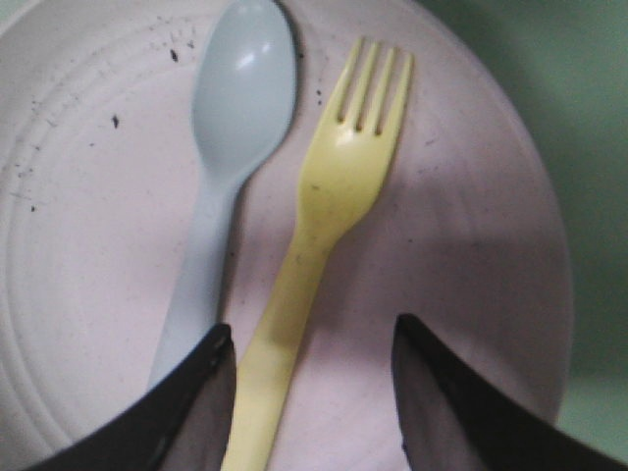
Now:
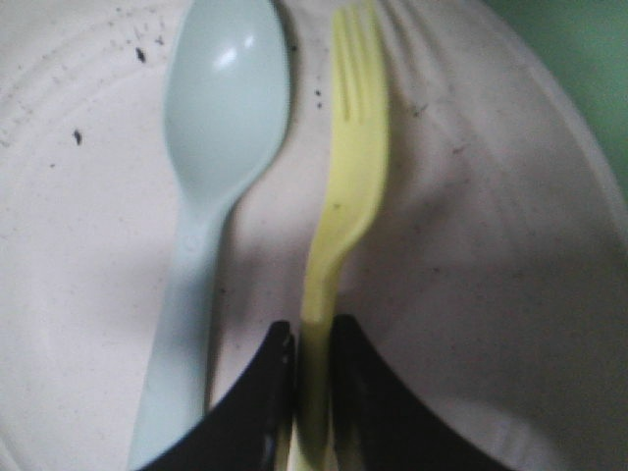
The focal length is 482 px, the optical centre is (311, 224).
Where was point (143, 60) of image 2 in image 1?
[176, 59]
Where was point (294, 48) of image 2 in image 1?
[302, 56]
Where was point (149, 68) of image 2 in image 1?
[180, 66]
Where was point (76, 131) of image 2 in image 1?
[114, 117]
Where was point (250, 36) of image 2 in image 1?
[267, 44]
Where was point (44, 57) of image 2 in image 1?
[93, 53]
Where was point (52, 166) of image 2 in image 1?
[92, 145]
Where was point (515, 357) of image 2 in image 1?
[470, 312]
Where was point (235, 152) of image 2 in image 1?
[249, 138]
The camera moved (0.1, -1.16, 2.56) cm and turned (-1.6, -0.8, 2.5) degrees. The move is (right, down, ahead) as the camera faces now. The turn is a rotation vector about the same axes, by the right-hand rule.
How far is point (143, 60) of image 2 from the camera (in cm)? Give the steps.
Match in image 1: (176, 59)
Lens distortion: small
With the camera's turn undone = (176, 59) rotated by (1.6, 0.8, -2.5) degrees = (175, 50)
Parallax in x = 175 - 143 = 32 px
Pixels from centre = 175 - 311 = -136 px
Depth = (focal length × move right - pixels from centre × move ahead) / parallax = (482 × 0.1 - (-136) × 2.56) / 32 = (48.2 - (-348.16)) / 32 = 396.36 / 32 = 12.4 cm
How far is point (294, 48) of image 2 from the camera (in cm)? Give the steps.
Match in image 1: (302, 56)
Lens distortion: small
With the camera's turn undone = (302, 56) rotated by (1.6, 0.8, -2.5) degrees = (301, 41)
Parallax in x = 301 - 294 = 7 px, too small to triangulate
Depth ≈ 11.4 cm
